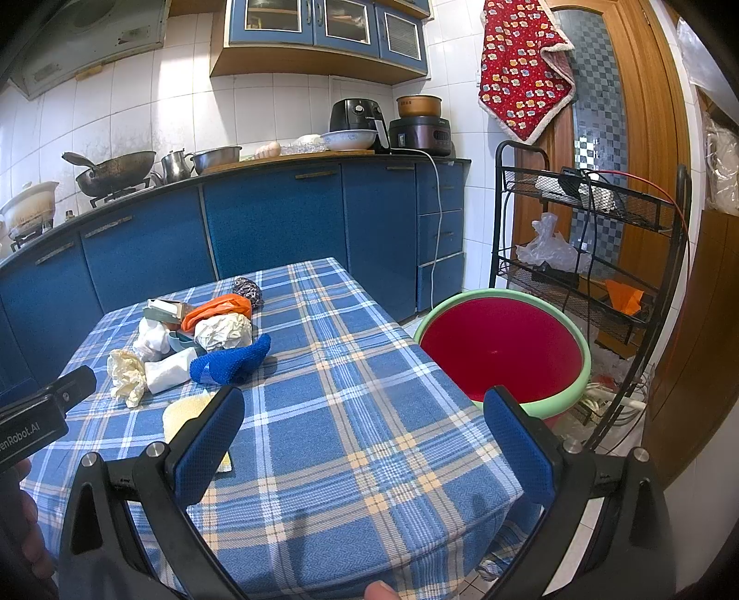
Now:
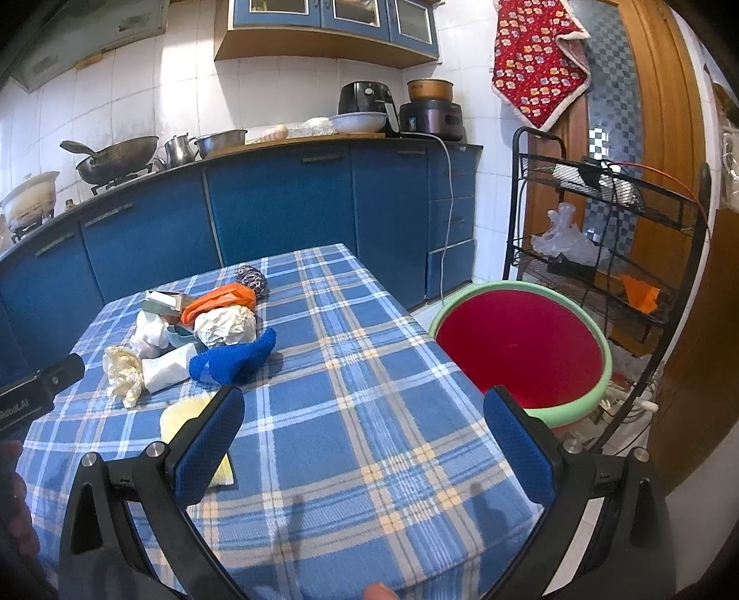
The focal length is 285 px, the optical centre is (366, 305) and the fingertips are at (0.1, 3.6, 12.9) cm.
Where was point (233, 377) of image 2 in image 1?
[231, 376]
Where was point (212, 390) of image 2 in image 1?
[211, 390]
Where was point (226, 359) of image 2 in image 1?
[224, 361]
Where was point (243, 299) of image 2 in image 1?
[240, 307]
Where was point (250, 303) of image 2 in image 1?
[246, 311]
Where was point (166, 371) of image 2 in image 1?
[168, 373]
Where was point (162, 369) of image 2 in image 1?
[164, 372]
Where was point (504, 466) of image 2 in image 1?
[481, 453]
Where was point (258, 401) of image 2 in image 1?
[254, 399]
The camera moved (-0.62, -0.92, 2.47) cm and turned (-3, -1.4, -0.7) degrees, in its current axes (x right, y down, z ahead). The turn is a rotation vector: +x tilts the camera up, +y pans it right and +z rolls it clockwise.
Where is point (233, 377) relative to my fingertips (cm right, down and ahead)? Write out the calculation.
Same point in image 1: (231, 376)
Lens distortion: large, but it mostly cancels out here
With the camera's turn undone = (231, 376) rotated by (3, 1.4, 0.7) degrees = (240, 358)
Disparity in y = 358 - 377 = -19 px
Pixels from centre = 358 - 305 = 53 px
Depth = (focal length × move down - pixels from centre × move ahead) / disparity = (285 × (-0.92) - 53 × 2.47) / (-19) = (-262.2 - 130.91) / (-19) = -393.11 / (-19) = 20.7 cm
Right of the camera ≈ -10.8 cm
Down from the camera ≈ 5.8 cm
Offset = (right, down, depth) - fingertips = (-10.8, 5.8, 20.7) - (0.1, 3.6, 12.9) = (-10.9, 2.2, 7.8) cm
Between the fingers? no
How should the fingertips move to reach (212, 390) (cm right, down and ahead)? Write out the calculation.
Same point in image 1: (211, 390)
Lens distortion: large, but it mostly cancels out here
With the camera's turn undone = (211, 390) rotated by (3, 1.4, 0.7) degrees = (221, 371)
Disparity in y = 371 - 390 = -19 px
Pixels from centre = 371 - 305 = 66 px
Depth = (focal length × move down - pixels from centre × move ahead) / disparity = (285 × (-0.92) - 66 × 2.47) / (-19) = (-262.2 - 163.02) / (-19) = -425.22 / (-19) = 22.4 cm
Right of the camera ≈ -14.1 cm
Down from the camera ≈ 7.7 cm
Offset = (right, down, depth) - fingertips = (-14.1, 7.7, 22.4) - (0.1, 3.6, 12.9) = (-14.2, 4.1, 9.5) cm
Between the fingers? no
